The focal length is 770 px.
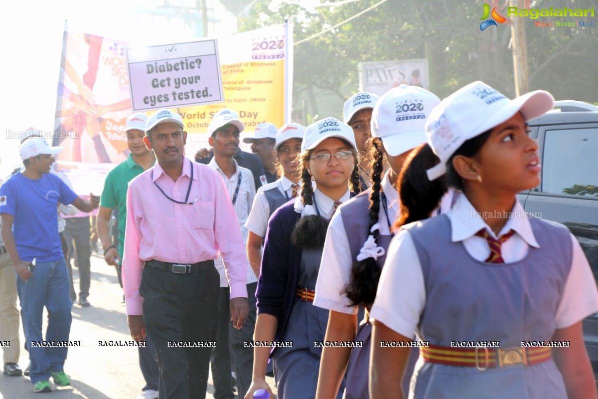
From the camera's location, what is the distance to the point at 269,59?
35.3ft

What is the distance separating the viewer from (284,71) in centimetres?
1065

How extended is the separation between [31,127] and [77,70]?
3089 mm

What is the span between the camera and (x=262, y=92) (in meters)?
10.7

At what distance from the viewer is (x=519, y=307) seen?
194 centimetres

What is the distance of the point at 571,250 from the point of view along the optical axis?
2053mm

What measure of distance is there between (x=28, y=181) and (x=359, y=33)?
2393 cm

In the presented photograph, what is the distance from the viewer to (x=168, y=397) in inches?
190

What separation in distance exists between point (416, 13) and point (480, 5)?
2.18 meters

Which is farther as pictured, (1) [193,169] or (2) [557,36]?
(2) [557,36]

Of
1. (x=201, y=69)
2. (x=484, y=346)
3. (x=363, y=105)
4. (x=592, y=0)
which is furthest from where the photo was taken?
(x=592, y=0)

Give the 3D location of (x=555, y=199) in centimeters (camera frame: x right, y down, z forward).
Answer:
(169, 0, 509)

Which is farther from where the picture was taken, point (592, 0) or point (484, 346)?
point (592, 0)

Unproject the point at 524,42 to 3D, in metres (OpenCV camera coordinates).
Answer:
(4.24, -2.95, 14.56)

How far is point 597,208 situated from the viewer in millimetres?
4793

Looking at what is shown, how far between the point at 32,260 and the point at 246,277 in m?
2.75

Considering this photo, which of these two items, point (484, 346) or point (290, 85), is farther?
point (290, 85)

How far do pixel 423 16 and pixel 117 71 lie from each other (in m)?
16.5

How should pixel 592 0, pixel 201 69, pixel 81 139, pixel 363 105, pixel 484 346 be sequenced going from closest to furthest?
pixel 484 346 → pixel 363 105 → pixel 201 69 → pixel 81 139 → pixel 592 0

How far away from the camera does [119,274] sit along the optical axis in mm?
9453

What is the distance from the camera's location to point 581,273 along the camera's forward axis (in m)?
2.06

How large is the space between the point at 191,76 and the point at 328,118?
575cm

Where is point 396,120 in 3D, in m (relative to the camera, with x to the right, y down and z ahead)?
(0.35, -0.28, 2.74)
